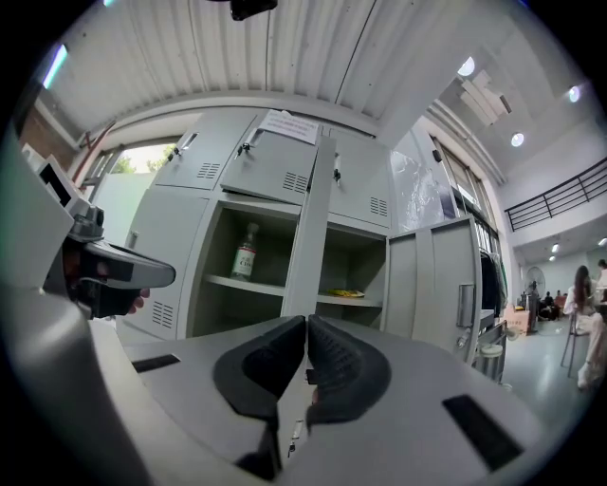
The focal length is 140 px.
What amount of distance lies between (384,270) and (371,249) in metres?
0.133

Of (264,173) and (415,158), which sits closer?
(264,173)

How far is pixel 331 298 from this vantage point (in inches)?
15.70

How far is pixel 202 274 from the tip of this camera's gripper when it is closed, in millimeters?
367

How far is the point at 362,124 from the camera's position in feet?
3.926

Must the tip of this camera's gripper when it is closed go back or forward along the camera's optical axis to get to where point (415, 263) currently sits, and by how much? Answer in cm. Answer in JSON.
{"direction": "forward", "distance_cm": 22.1}

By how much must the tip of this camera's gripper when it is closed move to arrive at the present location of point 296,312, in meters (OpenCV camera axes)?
(-0.001, 0.004, 0.006)

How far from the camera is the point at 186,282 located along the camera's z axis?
30.1 centimetres

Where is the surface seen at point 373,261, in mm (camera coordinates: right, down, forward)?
(278, 72, 561)

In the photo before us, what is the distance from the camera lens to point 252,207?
1.266 ft

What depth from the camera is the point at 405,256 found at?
0.365m

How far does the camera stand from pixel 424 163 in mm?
1393

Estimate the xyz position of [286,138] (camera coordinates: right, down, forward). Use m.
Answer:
(-0.070, -0.384, 0.447)

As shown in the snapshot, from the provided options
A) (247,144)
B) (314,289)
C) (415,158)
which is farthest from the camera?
(415,158)

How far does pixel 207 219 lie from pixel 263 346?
15.85 inches

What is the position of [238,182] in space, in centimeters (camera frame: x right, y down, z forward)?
(-19.0, -17.3, 36.2)

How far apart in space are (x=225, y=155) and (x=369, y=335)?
0.587 m

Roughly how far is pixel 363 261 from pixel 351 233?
25.2 cm

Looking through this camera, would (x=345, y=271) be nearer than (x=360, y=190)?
No

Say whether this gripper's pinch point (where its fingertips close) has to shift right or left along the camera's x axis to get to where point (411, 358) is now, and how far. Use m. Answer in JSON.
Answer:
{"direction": "right", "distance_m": 0.052}

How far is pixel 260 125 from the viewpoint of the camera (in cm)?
42.1

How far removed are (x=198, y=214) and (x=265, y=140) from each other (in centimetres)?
32.1

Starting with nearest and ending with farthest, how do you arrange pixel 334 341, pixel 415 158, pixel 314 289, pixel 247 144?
pixel 334 341 → pixel 314 289 → pixel 247 144 → pixel 415 158

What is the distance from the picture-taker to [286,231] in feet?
1.856

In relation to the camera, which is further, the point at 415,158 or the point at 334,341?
the point at 415,158

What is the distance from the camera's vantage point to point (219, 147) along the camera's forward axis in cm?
41.4

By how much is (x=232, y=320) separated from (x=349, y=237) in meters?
0.641
